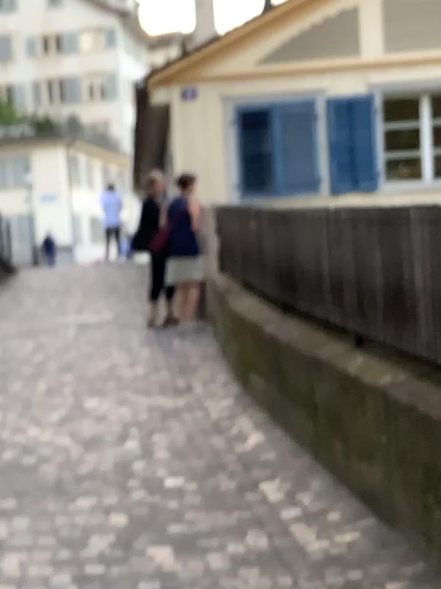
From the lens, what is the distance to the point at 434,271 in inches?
171

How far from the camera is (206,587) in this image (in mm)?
4095

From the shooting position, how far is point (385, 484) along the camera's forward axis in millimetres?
4805

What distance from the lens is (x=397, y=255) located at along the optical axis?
15.8ft
